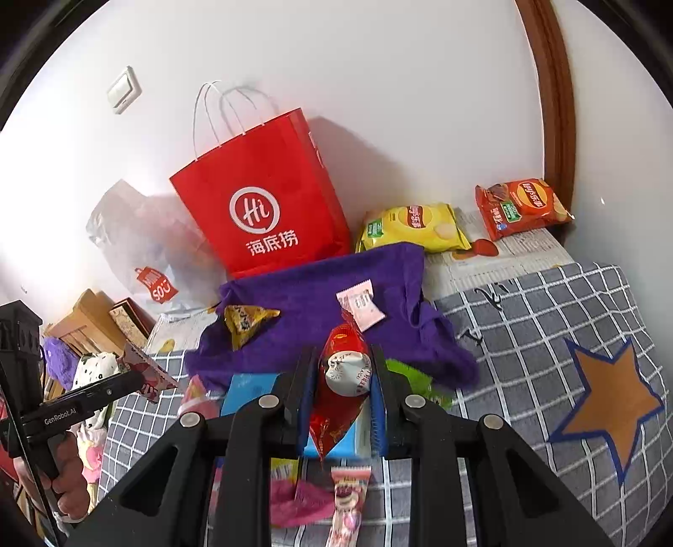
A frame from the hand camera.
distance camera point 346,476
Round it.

Depth: 20 cm.

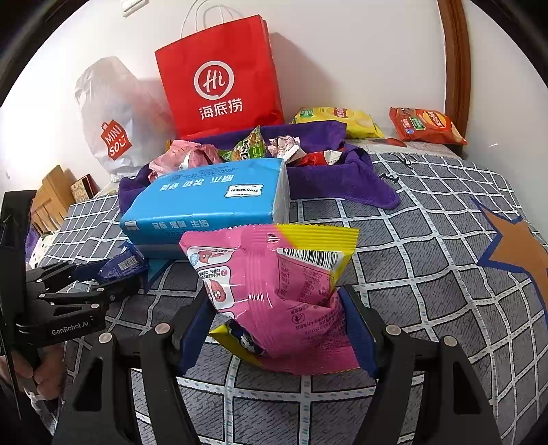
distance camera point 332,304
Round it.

Depth: 9 cm.

